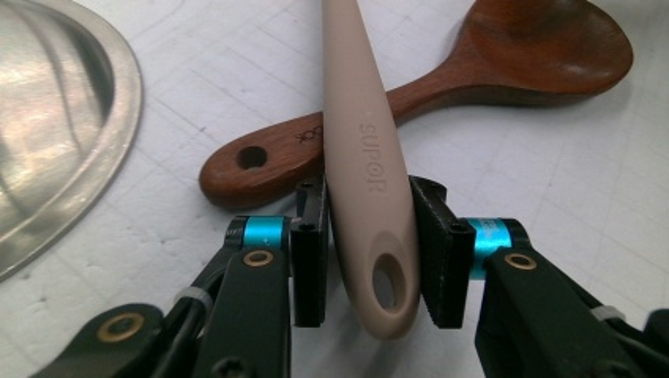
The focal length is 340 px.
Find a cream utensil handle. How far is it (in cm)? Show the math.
Pixel: (365, 169)
Opposite edges: (327, 173), (402, 163)
Apparent span = √((402 − 327)² + (173 − 163)²) = 76 px
Actual span ≈ 1.9 cm
Distance from the camera = focal length × actual span / apparent span = 340 × 1.9 / 76 = 8.5 cm
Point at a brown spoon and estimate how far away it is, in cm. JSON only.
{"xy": [541, 51], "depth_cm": 15.4}
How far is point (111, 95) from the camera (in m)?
0.127
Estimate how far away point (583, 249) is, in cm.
12.3
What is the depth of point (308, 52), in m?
0.155
